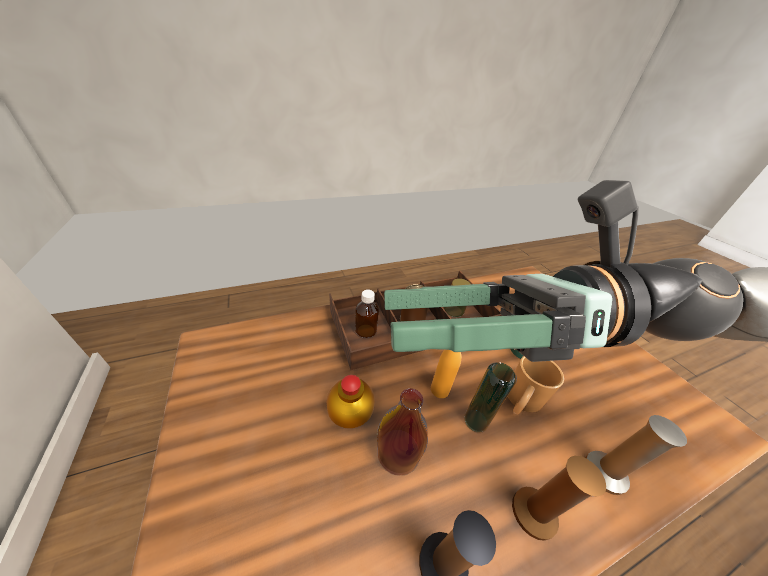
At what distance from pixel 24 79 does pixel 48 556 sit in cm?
286.1

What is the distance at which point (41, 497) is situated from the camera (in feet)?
3.00

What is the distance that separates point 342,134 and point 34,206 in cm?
245.1

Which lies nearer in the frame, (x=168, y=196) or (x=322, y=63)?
(x=322, y=63)

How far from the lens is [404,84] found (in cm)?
279.7

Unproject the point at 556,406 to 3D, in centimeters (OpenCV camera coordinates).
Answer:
(32.7, 22.4, 54.1)

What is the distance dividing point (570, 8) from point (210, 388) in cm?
447.8

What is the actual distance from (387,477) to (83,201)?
343.4cm

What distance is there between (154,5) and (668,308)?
10.370ft

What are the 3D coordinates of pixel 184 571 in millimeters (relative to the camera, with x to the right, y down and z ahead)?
(-234, 332, 335)

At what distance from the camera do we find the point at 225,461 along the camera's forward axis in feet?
1.40

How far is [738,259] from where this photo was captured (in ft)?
8.99

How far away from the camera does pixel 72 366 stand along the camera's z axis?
3.913 ft

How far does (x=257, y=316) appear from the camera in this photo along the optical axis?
1.70 meters

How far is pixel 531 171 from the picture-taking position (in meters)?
4.04

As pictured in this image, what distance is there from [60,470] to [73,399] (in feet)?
0.83

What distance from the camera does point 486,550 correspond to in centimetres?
25.9

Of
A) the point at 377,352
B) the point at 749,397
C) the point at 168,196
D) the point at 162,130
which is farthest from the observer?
the point at 168,196

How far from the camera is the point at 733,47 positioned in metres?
3.00

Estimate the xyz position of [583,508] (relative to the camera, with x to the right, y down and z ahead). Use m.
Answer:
(0.290, 0.320, 0.415)

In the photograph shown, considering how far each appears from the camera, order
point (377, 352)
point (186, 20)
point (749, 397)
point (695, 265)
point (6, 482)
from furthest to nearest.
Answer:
point (186, 20)
point (749, 397)
point (6, 482)
point (377, 352)
point (695, 265)

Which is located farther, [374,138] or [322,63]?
[374,138]

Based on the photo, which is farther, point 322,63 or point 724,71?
point 724,71
